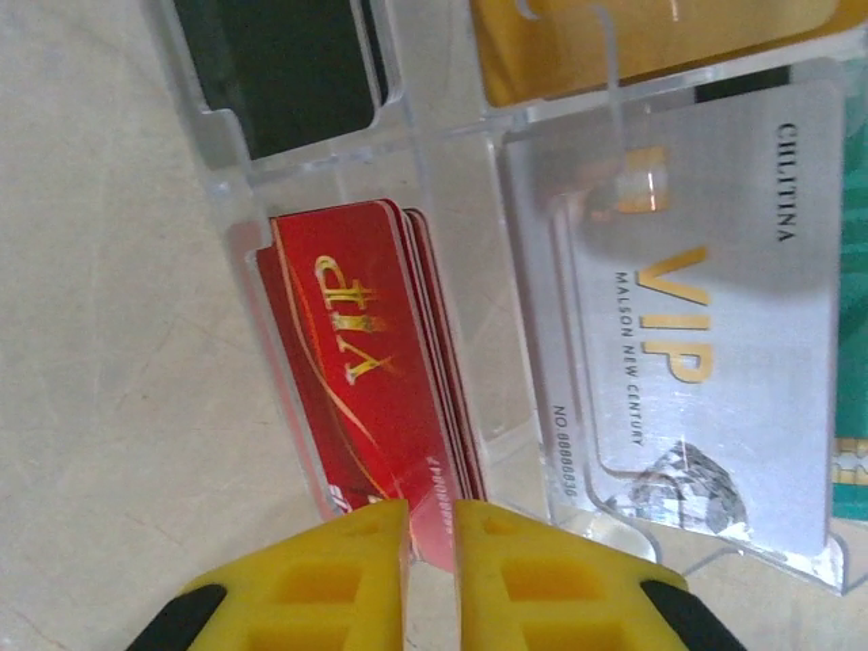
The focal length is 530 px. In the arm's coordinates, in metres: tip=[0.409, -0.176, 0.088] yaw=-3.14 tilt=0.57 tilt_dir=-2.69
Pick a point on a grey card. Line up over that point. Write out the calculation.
Grey card: pixel (705, 341)
Spot straight below the gripper: (347, 446)
Error right in the image ≈ 0.048 m
Error up in the image ≈ 0.030 m
Image right, in the arm's axes = (cos(yaw), sin(yaw)) = (cos(-3.14), sin(-3.14)) = (-1.000, -0.002)
Image up, in the arm's axes = (-sin(yaw), cos(yaw)) = (0.002, -1.000)
Move = error right * image right + error up * image up = 0.048 * (-1.000, -0.002) + 0.030 * (0.002, -1.000) = (-0.048, -0.030) m
Target = tip + move = (0.409, -0.176) + (-0.048, -0.030) = (0.361, -0.206) m
Length of the move = sqrt((-0.048)^2 + (-0.030)^2) = 0.057 m
Lined up to begin with (within 0.02 m)? 0.057 >= 0.02, so no
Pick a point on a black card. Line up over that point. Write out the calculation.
Black card: pixel (286, 69)
Spot straight below the gripper: (347, 446)
Error right in the image ≈ -0.013 m
Error up in the image ≈ 0.079 m
Image right, in the arm's axes = (cos(yaw), sin(yaw)) = (cos(-3.14), sin(-3.14)) = (-1.000, -0.002)
Image up, in the arm's axes = (-sin(yaw), cos(yaw)) = (0.002, -1.000)
Move = error right * image right + error up * image up = -0.013 * (-1.000, -0.002) + 0.079 * (0.002, -1.000) = (0.013, -0.079) m
Target = tip + move = (0.409, -0.176) + (0.013, -0.079) = (0.422, -0.255) m
Length of the move = sqrt(0.013^2 + (-0.079)^2) = 0.080 m
Lined up to begin with (within 0.02 m)? 0.080 >= 0.02, so no
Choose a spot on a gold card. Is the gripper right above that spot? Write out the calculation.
Gold card: pixel (638, 41)
Spot straight below the gripper: (347, 446)
Error right in the image ≈ 0.032 m
Error up in the image ≈ 0.080 m
Image right, in the arm's axes = (cos(yaw), sin(yaw)) = (cos(-3.14), sin(-3.14)) = (-1.000, -0.002)
Image up, in the arm's axes = (-sin(yaw), cos(yaw)) = (0.002, -1.000)
Move = error right * image right + error up * image up = 0.032 * (-1.000, -0.002) + 0.080 * (0.002, -1.000) = (-0.032, -0.080) m
Target = tip + move = (0.409, -0.176) + (-0.032, -0.080) = (0.377, -0.256) m
Length of the move = sqrt((-0.032)^2 + (-0.080)^2) = 0.086 m
Lined up (within 0.02 m)? 0.086 >= 0.02, so no
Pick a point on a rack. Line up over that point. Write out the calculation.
Rack: pixel (448, 151)
Spot straight below the gripper: (347, 446)
Error right in the image ≈ 0.042 m
Error up in the image ≈ 0.070 m
Image right, in the arm's axes = (cos(yaw), sin(yaw)) = (cos(-3.14), sin(-3.14)) = (-1.000, -0.002)
Image up, in the arm's axes = (-sin(yaw), cos(yaw)) = (0.002, -1.000)
Move = error right * image right + error up * image up = 0.042 * (-1.000, -0.002) + 0.070 * (0.002, -1.000) = (-0.042, -0.070) m
Target = tip + move = (0.409, -0.176) + (-0.042, -0.070) = (0.367, -0.246) m
Length of the move = sqrt((-0.042)^2 + (-0.070)^2) = 0.082 m
Lined up to begin with (within 0.02 m)? 0.082 >= 0.02, so no
